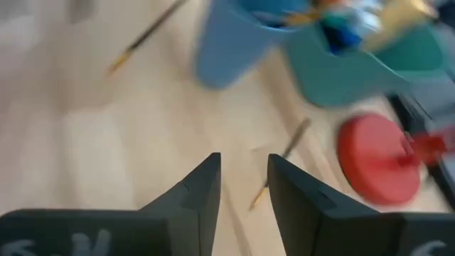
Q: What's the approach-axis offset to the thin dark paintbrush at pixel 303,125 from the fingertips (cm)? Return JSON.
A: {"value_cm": 21.5}
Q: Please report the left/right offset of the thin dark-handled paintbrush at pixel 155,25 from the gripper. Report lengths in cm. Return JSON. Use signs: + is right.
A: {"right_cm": -10.0}
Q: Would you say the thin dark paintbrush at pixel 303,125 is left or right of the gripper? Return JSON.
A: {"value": "right"}
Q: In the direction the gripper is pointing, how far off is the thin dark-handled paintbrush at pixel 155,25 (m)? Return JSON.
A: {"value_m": 0.221}
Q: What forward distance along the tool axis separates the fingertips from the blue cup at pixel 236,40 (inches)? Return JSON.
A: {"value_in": 4.6}
